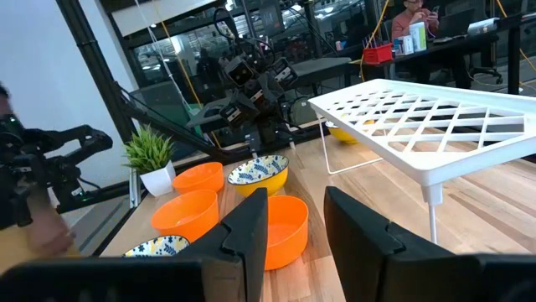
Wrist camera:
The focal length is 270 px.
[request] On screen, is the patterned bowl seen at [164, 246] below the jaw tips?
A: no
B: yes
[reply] B
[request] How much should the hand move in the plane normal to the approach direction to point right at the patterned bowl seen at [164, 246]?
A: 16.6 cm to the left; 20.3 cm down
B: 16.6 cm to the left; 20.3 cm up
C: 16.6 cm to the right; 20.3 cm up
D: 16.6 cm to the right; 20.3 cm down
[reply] A
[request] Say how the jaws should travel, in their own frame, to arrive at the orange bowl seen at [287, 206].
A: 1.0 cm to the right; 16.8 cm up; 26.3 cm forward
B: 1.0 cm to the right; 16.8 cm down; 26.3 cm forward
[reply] B
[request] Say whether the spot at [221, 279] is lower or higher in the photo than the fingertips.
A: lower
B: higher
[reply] A
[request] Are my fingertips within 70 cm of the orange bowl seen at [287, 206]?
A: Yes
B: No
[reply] A
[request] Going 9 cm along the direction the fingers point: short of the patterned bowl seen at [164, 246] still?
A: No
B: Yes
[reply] B
